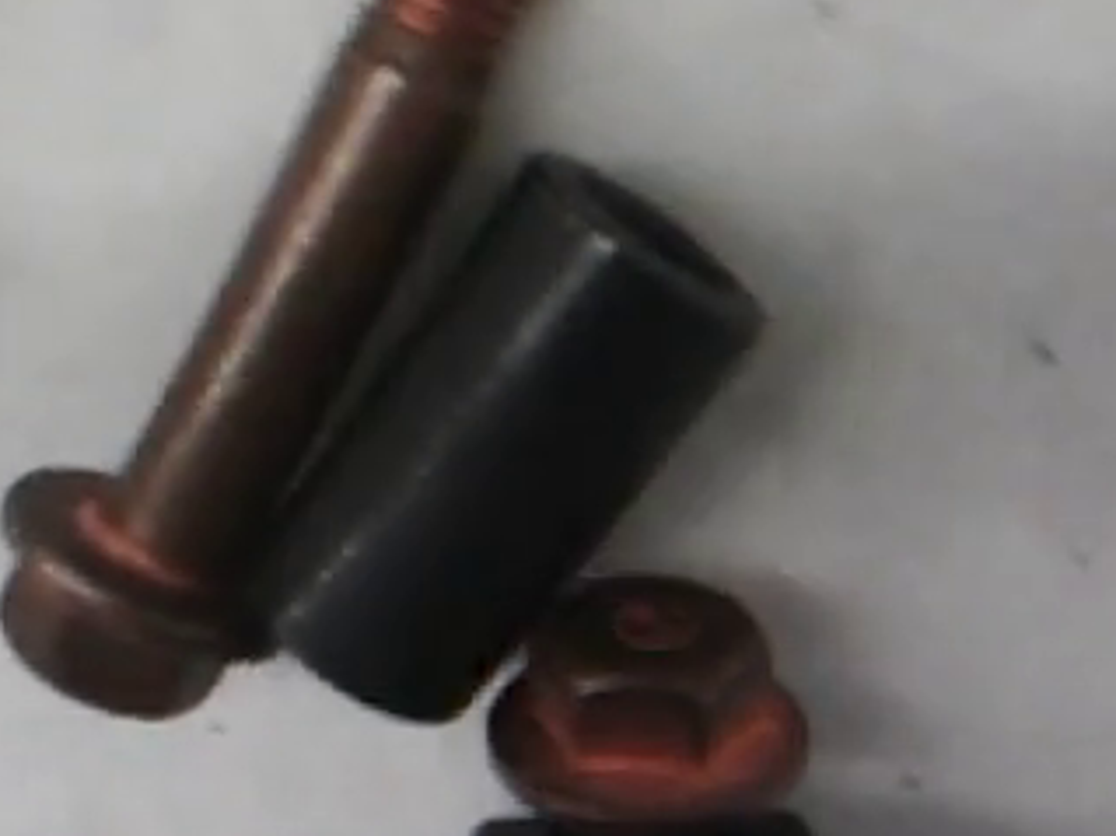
Q: More than 1.4 in wide: is that true of the loose sleeve? Yes or no?
A: No.
Q: What depth does the camera see the copper held bolt at (648, 704) at, in inches? No need to be exact.
A: About 4 in.
Q: how far away is the loose bolt at (316, 246) from the camera in this shot
[inches] No need to be exact.
A: About 4 in.
